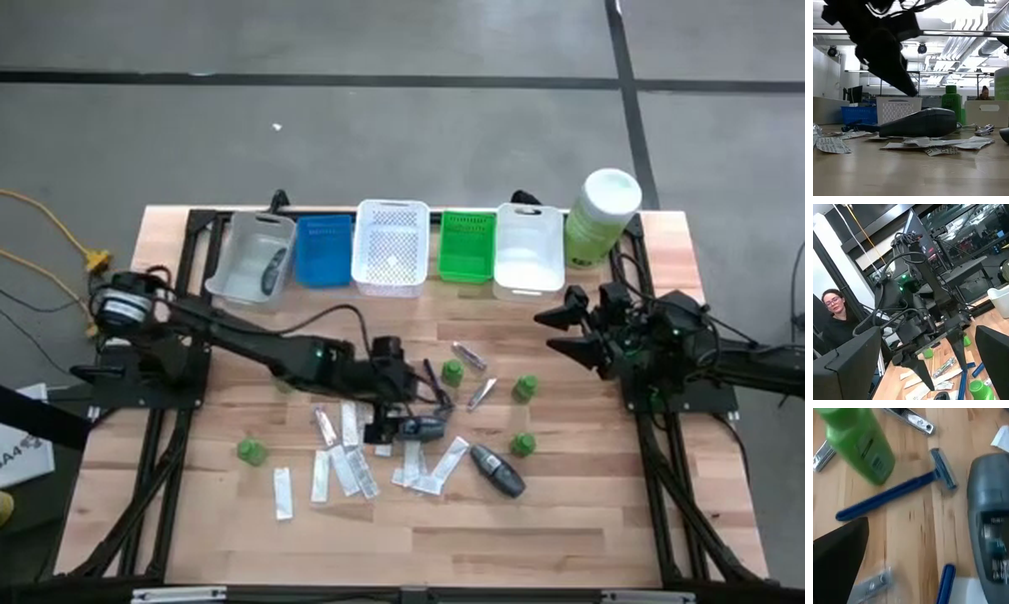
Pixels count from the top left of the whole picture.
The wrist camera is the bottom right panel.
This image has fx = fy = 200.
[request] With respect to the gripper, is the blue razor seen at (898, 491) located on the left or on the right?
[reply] Left
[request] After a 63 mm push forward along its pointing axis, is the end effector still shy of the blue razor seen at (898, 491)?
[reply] Yes
